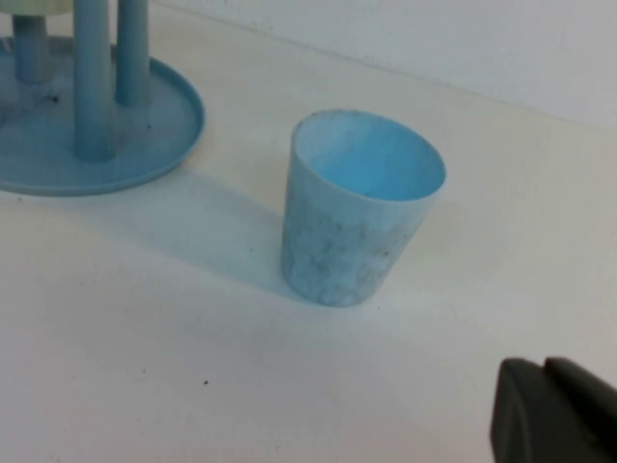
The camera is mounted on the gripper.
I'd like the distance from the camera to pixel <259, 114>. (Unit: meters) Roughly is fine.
Maybe 0.47 m.
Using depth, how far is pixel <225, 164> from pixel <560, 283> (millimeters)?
I get 243 mm.
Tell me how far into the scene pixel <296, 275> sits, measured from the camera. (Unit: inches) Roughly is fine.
13 in from the camera.
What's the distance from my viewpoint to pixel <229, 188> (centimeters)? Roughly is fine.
That's 39 cm.
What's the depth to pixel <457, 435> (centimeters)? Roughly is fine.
Around 29 cm.
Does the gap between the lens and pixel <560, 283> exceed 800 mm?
no
